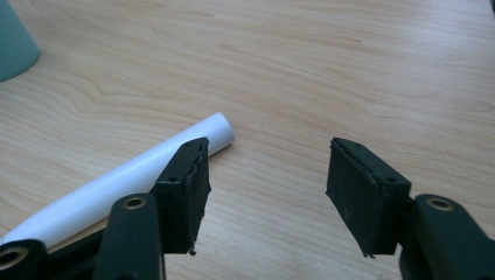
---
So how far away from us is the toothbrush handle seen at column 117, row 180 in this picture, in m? 0.164
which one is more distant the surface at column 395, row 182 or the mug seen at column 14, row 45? mug seen at column 14, row 45
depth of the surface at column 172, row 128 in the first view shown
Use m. 0.212
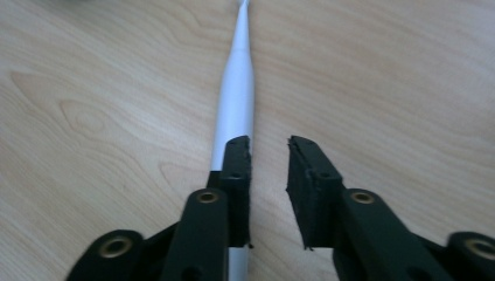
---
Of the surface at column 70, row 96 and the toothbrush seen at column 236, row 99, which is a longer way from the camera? surface at column 70, row 96
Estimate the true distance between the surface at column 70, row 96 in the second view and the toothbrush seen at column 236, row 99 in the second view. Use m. 0.133
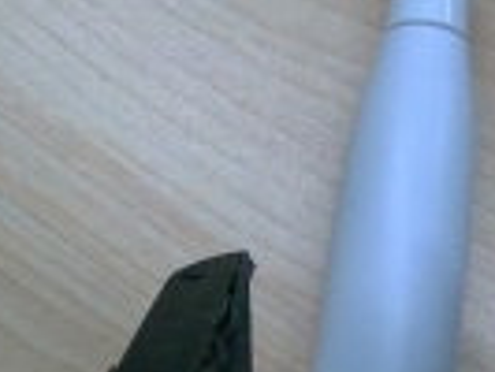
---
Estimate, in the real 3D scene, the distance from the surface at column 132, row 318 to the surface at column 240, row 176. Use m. 0.035
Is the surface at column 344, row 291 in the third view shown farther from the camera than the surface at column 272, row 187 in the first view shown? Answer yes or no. no
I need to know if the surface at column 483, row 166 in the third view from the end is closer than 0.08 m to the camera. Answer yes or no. no
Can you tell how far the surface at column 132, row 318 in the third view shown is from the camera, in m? 0.158
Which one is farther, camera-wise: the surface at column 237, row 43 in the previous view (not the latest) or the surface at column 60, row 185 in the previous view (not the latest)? surface at column 237, row 43 in the previous view (not the latest)
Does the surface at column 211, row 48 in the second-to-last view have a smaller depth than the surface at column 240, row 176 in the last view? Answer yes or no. no
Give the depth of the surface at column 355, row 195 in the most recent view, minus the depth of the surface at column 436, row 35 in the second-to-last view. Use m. -0.069
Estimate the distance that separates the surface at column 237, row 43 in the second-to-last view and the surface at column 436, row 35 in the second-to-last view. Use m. 0.168
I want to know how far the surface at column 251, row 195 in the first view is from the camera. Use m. 0.175
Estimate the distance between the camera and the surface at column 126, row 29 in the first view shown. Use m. 0.303
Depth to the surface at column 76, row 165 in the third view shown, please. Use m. 0.168
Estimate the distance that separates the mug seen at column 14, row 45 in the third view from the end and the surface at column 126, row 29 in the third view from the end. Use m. 0.107
